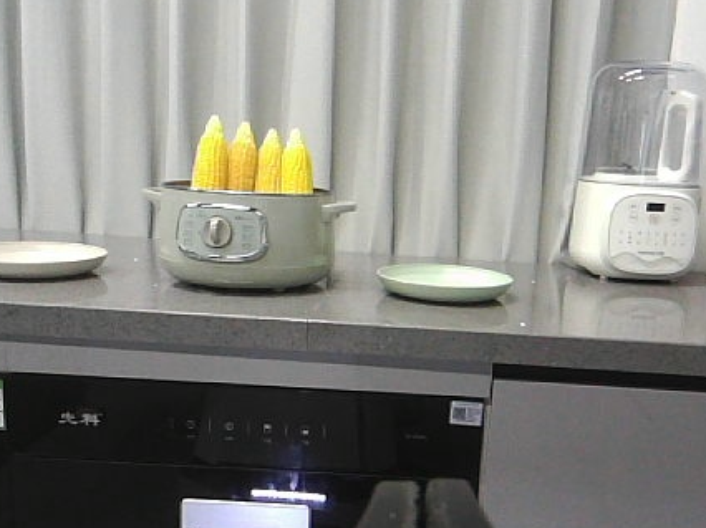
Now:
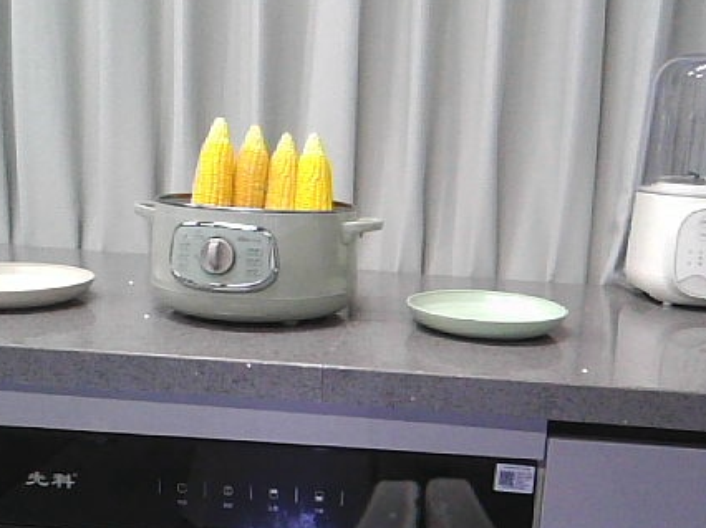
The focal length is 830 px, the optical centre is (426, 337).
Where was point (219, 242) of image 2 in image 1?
[218, 220]
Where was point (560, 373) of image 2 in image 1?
[503, 327]
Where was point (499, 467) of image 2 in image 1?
[453, 404]
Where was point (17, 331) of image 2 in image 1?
[50, 295]
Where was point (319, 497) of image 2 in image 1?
[305, 431]
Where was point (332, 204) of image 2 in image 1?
[312, 189]
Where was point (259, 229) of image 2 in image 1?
[252, 209]
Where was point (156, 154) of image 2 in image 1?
[152, 148]
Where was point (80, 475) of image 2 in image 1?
[105, 415]
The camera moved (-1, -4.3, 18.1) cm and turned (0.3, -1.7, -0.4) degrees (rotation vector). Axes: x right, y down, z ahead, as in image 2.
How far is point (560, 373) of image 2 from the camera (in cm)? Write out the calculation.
In image 1: (503, 327)
Lens distortion: small
With the camera's turn undone = (503, 327) rotated by (-0.3, 1.7, 0.4) degrees = (528, 332)
Disparity in y = 332 - 373 = -41 px
Pixels from centre = 332 - 337 = -5 px
Depth = (focal length * move down - pixels from centre * move ahead) / disparity = (830 * (-4.3) - (-5) * 18.1) / (-41) = (-3569 - (-90.5)) / (-41) = -3478.5 / (-41) = 84.8 cm
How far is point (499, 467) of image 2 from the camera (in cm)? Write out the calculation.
In image 1: (453, 404)
Lens distortion: small
With the camera's turn undone = (453, 404) rotated by (-0.3, 1.7, 0.4) degrees = (477, 409)
Disparity in y = 409 - 467 = -58 px
Pixels from centre = 409 - 337 = 72 px
Depth = (focal length * move down - pixels from centre * move ahead) / disparity = (830 * (-4.3) - 72 * 18.1) / (-58) = (-3569 - 1303.2) / (-58) = -4872.2 / (-58) = 84.0 cm
